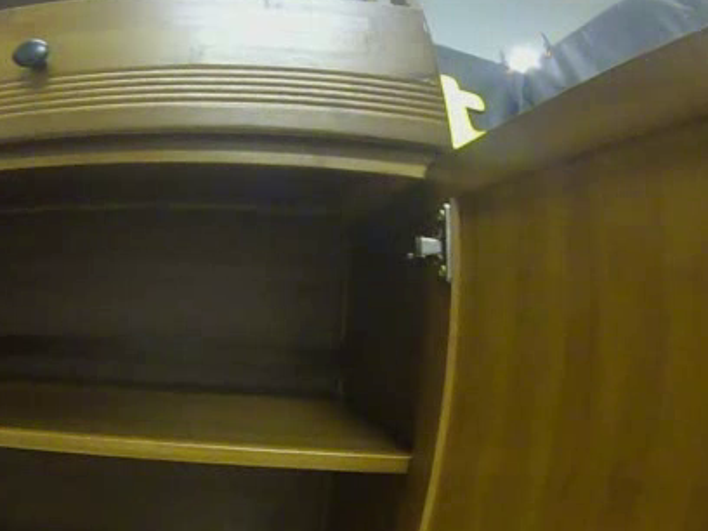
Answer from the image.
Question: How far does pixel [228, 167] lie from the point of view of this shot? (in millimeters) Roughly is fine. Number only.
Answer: 387

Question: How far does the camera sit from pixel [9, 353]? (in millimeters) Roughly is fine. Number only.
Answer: 586

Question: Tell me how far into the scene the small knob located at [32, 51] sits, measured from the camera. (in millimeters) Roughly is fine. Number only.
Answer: 330

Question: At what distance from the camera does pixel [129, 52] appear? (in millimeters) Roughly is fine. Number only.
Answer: 360

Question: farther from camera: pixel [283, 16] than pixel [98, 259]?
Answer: No.

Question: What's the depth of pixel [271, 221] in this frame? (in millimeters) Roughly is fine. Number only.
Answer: 683

